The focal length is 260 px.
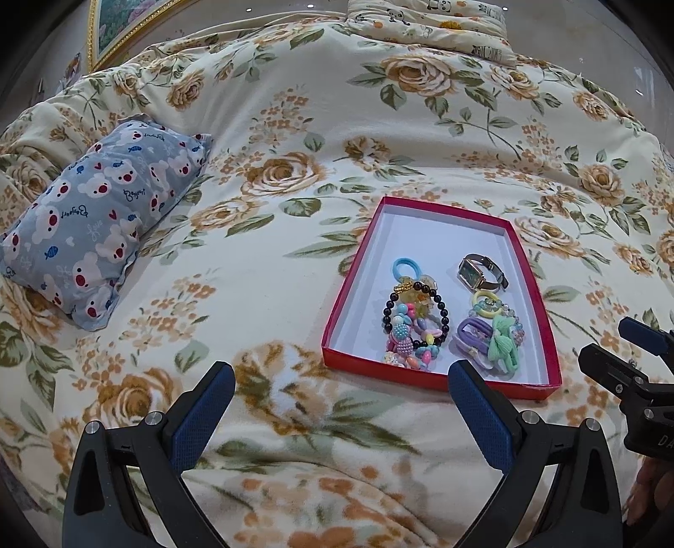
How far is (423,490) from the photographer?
13.2 centimetres

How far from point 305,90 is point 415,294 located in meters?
0.517

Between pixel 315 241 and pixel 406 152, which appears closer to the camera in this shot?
pixel 315 241

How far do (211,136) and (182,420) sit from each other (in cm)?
71.3

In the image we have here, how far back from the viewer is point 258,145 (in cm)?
51.1

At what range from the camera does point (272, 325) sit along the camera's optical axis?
0.253m

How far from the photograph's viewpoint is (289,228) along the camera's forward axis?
0.405 m

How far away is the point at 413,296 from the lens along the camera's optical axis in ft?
0.785

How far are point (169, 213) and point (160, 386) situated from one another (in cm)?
45.5

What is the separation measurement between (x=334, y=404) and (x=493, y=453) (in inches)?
5.87

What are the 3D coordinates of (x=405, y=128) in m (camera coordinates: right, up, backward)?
(0.139, 0.351, -0.477)

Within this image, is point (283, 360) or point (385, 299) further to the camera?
point (385, 299)

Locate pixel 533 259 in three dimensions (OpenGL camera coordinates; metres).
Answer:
(0.288, 0.045, -0.309)

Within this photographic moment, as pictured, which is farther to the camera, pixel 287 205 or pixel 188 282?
pixel 287 205

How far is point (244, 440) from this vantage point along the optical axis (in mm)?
179

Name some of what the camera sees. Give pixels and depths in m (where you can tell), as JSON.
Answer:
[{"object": "black bead bracelet", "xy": [415, 310]}, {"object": "grey bear-print pillow", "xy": [97, 219]}, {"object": "wristwatch", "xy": [482, 272]}, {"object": "shallow red box", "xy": [438, 381], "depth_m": 0.179}, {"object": "yellow ring", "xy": [486, 304]}, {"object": "panda-print pillow", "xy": [426, 21]}]

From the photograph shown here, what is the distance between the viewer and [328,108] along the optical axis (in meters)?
0.468

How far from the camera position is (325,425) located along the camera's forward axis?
0.629 ft
